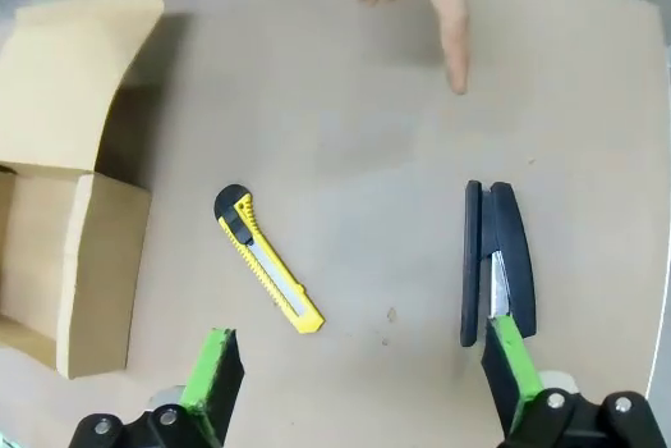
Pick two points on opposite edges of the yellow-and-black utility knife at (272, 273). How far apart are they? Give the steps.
Physical size ≈ 14.2 cm
Endpoints: (223, 189), (306, 332)
Size in pixels = √((306 - 223)² + (332 - 189)²) = 165 px
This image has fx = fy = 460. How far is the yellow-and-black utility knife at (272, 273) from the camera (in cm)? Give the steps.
Depth = focal length × physical size / size in pixels = 460 × 14.2 / 165 = 39.6 cm
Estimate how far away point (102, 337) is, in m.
0.374
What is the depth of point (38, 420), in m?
0.429
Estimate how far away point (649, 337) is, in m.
0.297
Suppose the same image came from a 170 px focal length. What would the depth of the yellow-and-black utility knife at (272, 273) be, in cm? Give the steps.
Depth = focal length × physical size / size in pixels = 170 × 14.2 / 165 = 14.6 cm
